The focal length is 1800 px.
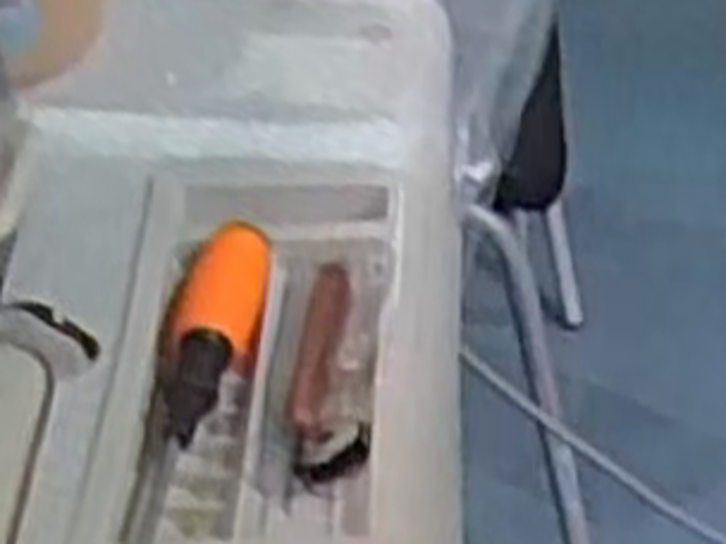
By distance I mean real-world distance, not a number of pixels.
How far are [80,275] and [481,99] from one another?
57.9cm

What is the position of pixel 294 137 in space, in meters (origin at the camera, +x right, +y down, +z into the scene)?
(-0.023, -0.046, 0.634)

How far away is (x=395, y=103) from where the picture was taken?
25.51 inches

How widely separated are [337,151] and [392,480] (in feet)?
0.563

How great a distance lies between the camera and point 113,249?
59.3 centimetres

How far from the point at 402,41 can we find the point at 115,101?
107 millimetres

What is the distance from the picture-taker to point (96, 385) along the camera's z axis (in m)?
0.534

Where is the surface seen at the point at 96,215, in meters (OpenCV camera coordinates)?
(-0.086, -0.018, 0.607)

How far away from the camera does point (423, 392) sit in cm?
52.1

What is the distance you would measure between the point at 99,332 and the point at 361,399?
86 millimetres

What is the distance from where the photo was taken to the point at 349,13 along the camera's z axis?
70.3 cm

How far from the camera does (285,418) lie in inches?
20.41

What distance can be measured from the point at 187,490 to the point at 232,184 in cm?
13.4

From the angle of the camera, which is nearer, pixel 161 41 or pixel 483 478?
pixel 161 41

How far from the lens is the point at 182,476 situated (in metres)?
0.519

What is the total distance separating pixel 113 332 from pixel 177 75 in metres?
0.152

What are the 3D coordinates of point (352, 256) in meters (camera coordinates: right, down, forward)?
(-0.003, -0.005, 0.577)

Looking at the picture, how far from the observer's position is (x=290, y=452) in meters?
0.512

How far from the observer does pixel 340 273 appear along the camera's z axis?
1.841ft
